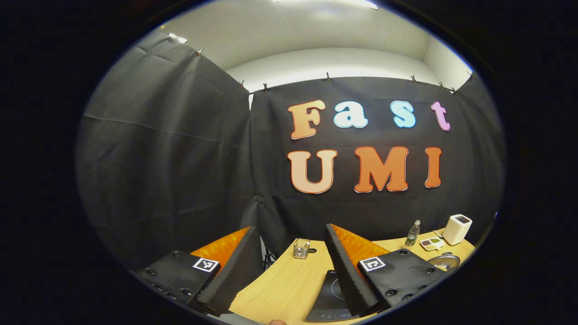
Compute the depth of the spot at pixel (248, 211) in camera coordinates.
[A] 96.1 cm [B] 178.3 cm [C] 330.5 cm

[A] 96.1 cm

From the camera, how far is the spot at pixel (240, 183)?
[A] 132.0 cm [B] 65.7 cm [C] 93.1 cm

[C] 93.1 cm

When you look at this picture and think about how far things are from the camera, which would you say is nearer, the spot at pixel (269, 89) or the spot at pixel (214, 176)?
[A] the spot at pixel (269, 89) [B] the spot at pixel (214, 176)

[B] the spot at pixel (214, 176)

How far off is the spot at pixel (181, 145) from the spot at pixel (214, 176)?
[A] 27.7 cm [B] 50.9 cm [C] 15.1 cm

[A] 27.7 cm

